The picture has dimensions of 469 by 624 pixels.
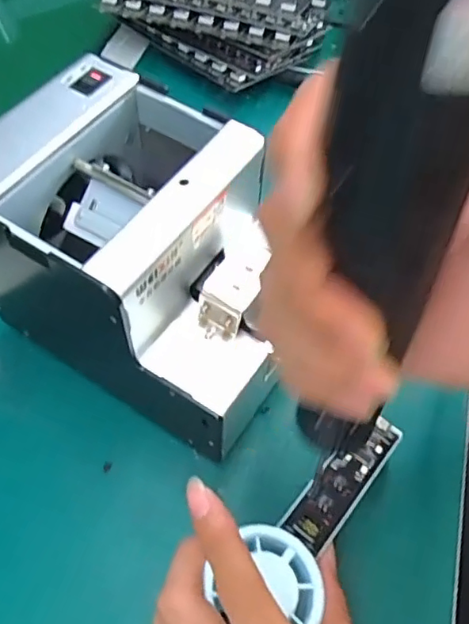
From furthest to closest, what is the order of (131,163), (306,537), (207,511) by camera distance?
(131,163) → (306,537) → (207,511)

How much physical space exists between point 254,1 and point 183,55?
0.272 ft

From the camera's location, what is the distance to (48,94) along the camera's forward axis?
1.009ft

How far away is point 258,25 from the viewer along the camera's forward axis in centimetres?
51.5

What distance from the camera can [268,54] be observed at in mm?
517

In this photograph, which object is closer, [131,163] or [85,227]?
[85,227]

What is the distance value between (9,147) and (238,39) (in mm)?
310

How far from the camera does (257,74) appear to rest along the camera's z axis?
0.52 meters

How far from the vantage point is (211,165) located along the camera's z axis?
0.937 feet

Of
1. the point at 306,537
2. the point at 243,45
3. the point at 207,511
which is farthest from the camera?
the point at 243,45

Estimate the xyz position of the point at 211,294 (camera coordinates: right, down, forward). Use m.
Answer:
(-0.012, -0.009, 0.294)

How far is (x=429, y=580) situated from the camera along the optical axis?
13.23 inches

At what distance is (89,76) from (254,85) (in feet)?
0.82

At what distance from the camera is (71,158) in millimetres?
302

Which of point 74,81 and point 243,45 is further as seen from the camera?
point 243,45

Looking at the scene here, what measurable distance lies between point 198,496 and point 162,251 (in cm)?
11.2

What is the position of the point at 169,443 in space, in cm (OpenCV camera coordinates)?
(-4.3, 8.6, 36.6)

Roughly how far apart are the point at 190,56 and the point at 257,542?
453 millimetres

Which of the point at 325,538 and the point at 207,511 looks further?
the point at 325,538

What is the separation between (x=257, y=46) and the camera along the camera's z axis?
20.35 inches

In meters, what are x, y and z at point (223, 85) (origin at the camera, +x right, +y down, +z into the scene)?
(-0.010, -0.210, 0.523)

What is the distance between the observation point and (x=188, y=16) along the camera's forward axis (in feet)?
1.74

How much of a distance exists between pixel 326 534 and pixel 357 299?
17.8 centimetres
